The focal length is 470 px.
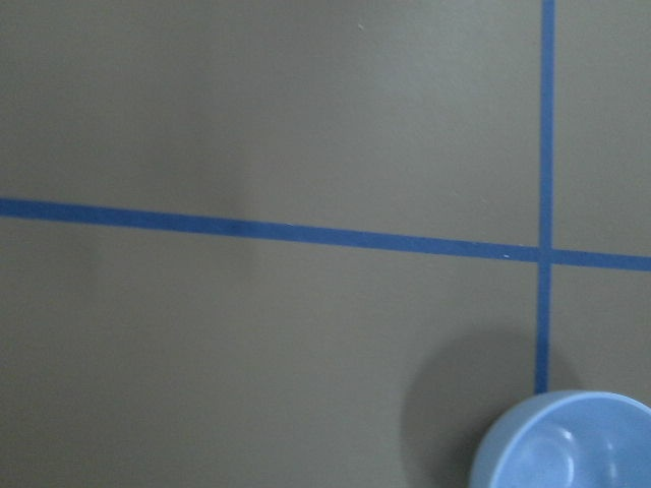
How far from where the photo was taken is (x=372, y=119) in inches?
11.72

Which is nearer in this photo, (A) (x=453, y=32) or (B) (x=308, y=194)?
(B) (x=308, y=194)

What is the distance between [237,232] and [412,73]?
5.95 inches

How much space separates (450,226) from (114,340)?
0.702 ft

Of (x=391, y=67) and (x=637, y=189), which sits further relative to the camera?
(x=637, y=189)

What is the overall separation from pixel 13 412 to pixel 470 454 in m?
0.271

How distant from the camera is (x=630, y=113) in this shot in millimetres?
333

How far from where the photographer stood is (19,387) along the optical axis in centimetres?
25.6

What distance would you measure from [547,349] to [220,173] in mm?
243

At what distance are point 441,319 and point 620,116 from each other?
0.638 feet

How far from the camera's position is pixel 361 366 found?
293 millimetres

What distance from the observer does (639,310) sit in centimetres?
33.2

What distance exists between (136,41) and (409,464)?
11.97 inches

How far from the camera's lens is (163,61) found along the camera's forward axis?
0.275 metres

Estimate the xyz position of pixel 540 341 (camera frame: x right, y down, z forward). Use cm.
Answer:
(14.4, 6.4, 31.7)

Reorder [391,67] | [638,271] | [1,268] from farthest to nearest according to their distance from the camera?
[638,271] → [391,67] → [1,268]

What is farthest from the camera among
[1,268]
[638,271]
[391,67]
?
[638,271]

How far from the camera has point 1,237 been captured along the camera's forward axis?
10.10 inches

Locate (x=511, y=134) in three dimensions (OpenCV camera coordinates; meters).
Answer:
(0.124, -0.074, 0.315)

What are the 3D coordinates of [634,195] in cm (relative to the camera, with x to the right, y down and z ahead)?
(21.8, -3.6, 33.2)

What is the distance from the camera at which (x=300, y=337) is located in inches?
11.27

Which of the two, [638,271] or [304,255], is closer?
[304,255]

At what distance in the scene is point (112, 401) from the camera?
265 millimetres
